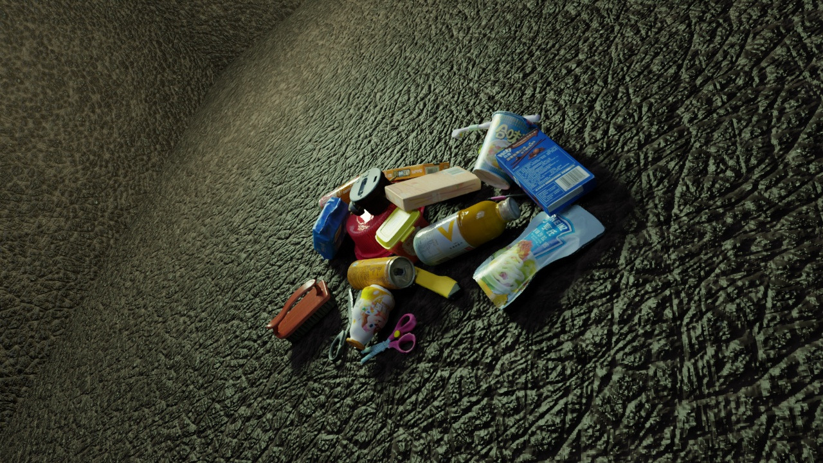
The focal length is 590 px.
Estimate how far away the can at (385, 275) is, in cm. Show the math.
Edge pixels: (347, 273), (415, 272)
Actual size ≈ 12.4 cm
Size in the image = √((415 − 347)² + (273 − 272)²) = 68 px
Distance from the camera = focal length × actual size / size in the image = 590 × 12.4 / 68 = 107.6 cm
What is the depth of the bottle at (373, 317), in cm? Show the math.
Edge pixels: (383, 287), (354, 347)
Actual size ≈ 11.5 cm
Size in the image = √((383 − 354)² + (347 − 287)²) = 67 px
Distance from the camera = focal length × actual size / size in the image = 590 × 11.5 / 67 = 101.3 cm
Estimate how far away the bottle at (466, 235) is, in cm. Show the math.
Edge pixels: (416, 254), (518, 205)
Actual size ≈ 18.8 cm
Size in the image = √((518 − 416)² + (254 − 205)²) = 113 px
Distance from the camera = focal length × actual size / size in the image = 590 × 18.8 / 113 = 98.2 cm
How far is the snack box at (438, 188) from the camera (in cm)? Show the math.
Edge pixels: (389, 201), (476, 176)
Actual size ≈ 16.5 cm
Size in the image = √((476 − 389)² + (201 − 176)²) = 91 px
Distance from the camera = focal length × actual size / size in the image = 590 × 16.5 / 91 = 107.0 cm
